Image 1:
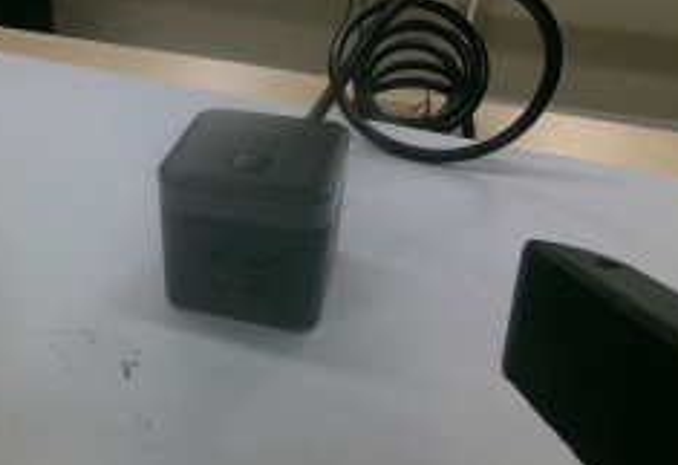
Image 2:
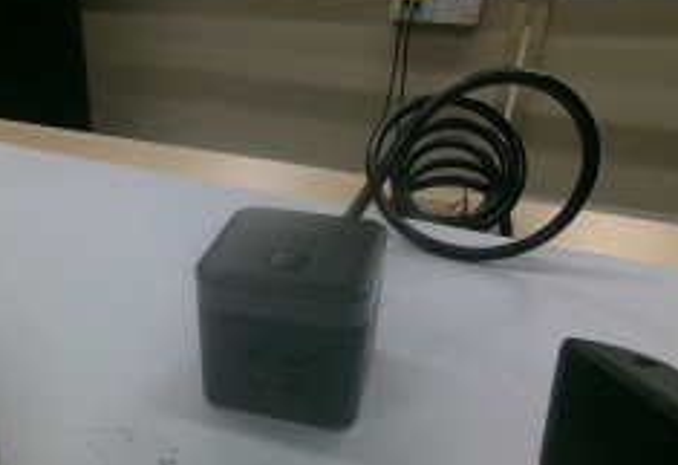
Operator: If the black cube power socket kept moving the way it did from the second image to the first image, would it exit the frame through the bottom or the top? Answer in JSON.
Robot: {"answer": "the top"}
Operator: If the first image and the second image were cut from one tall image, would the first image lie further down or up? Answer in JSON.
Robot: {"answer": "down"}
